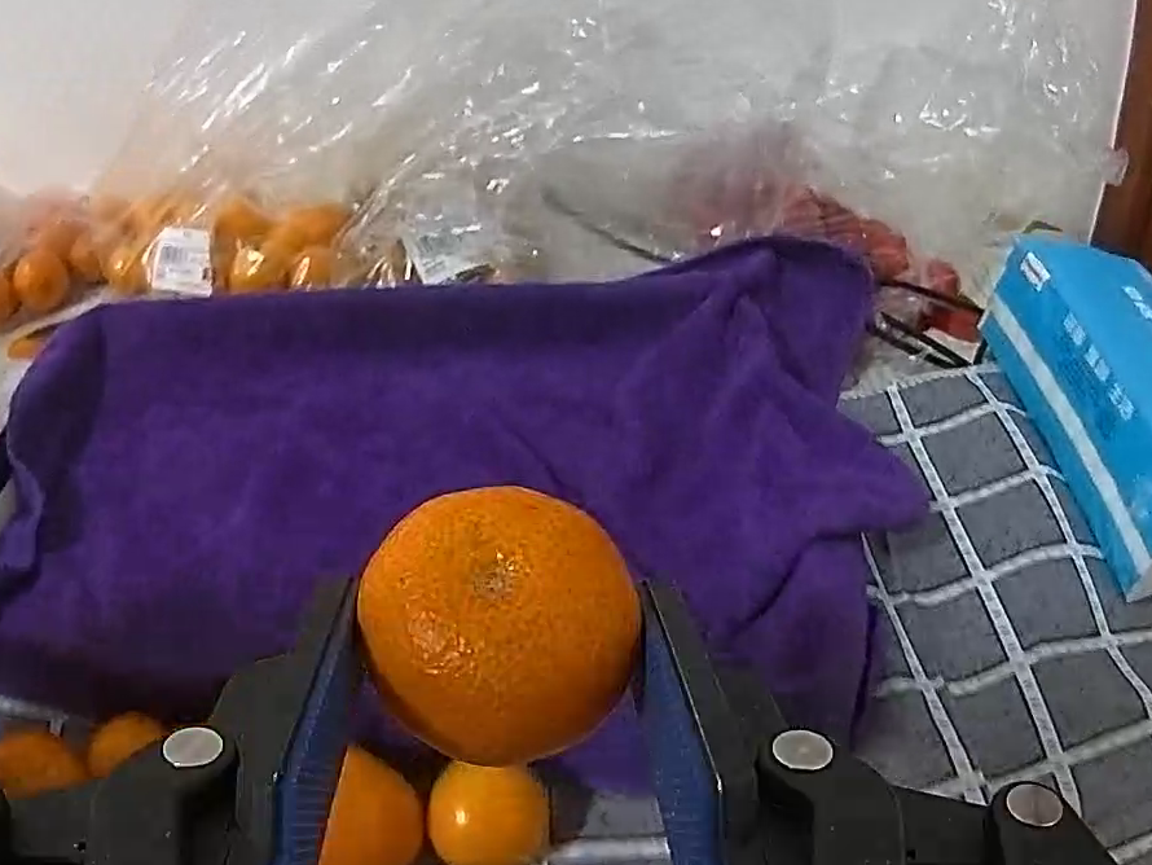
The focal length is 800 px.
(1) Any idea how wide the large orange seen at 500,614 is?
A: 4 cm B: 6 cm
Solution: A: 4 cm
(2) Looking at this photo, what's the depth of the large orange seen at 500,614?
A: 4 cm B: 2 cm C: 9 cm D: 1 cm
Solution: C: 9 cm
